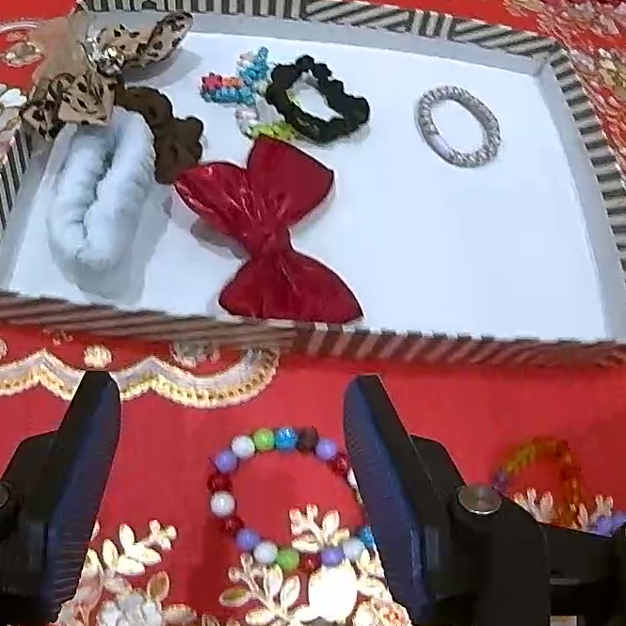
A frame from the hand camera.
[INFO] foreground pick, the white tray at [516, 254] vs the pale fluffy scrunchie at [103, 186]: pale fluffy scrunchie
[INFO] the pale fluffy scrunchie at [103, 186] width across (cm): 4
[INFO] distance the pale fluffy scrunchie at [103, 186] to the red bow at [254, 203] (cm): 7
